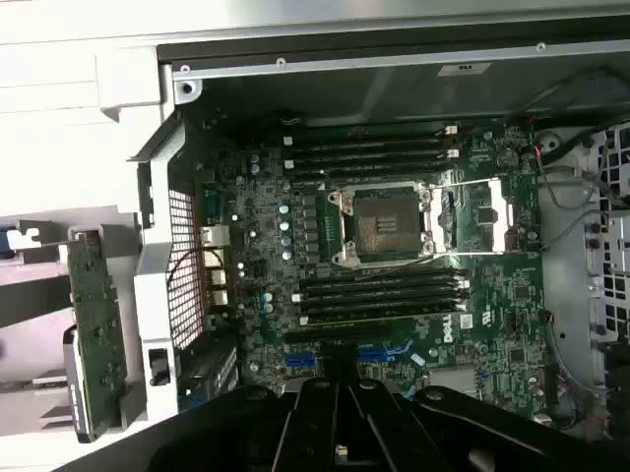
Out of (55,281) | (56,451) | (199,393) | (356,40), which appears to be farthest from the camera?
(56,451)

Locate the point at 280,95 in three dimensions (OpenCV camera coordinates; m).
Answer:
(-0.022, -0.095, 0.254)

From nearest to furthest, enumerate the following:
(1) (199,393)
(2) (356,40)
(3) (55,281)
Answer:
(2) (356,40), (1) (199,393), (3) (55,281)

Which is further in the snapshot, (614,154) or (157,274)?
(614,154)

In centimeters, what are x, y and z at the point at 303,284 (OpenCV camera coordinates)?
(-0.9, 3.9, 35.0)

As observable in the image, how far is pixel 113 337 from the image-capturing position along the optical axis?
0.338 m

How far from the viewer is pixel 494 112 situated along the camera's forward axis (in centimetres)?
34.0

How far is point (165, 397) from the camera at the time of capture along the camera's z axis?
204 millimetres

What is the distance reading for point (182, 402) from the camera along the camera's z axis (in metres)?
0.224

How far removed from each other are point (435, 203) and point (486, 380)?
6.83 inches

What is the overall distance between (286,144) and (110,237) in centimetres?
17.3

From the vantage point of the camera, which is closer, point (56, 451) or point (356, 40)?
point (356, 40)

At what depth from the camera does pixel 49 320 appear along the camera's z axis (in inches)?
14.42

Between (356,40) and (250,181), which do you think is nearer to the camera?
(356,40)

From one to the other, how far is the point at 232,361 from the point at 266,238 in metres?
0.110

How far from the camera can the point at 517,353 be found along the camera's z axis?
0.361 meters

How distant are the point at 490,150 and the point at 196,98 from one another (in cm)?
27.1

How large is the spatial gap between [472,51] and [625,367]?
278 millimetres

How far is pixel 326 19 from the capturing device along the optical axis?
20.0 centimetres

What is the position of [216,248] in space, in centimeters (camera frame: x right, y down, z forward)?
(-8.2, 0.6, 32.4)

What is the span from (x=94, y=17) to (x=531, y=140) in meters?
0.425

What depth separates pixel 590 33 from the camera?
206 mm

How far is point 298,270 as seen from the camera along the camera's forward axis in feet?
1.162
